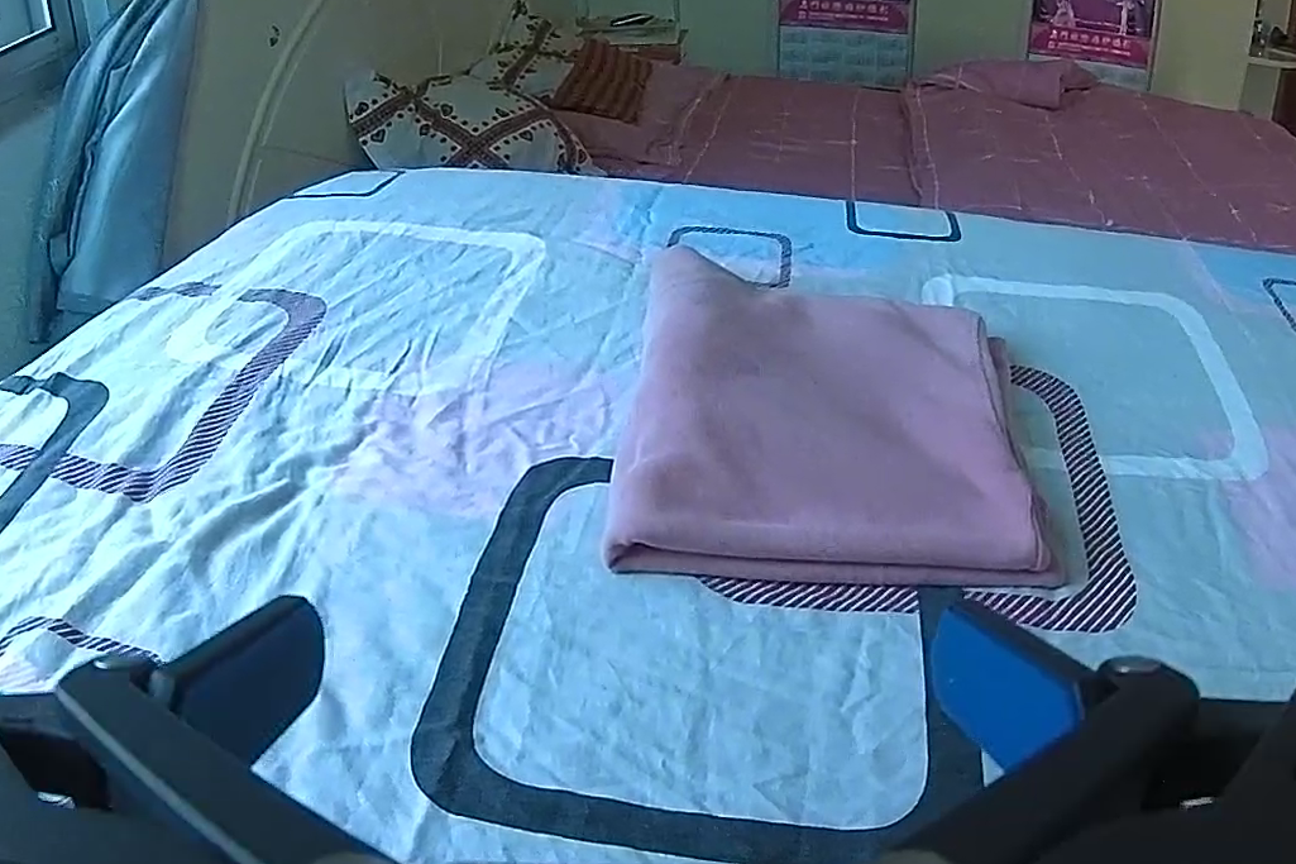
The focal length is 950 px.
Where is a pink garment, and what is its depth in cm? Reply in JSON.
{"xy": [798, 435], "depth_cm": 52.6}
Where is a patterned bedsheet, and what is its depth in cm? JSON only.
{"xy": [371, 407], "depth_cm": 60.4}
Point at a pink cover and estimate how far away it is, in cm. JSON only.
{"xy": [1108, 162], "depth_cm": 163.4}
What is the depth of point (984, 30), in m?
2.501
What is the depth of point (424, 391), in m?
0.625
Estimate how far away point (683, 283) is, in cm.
63.1
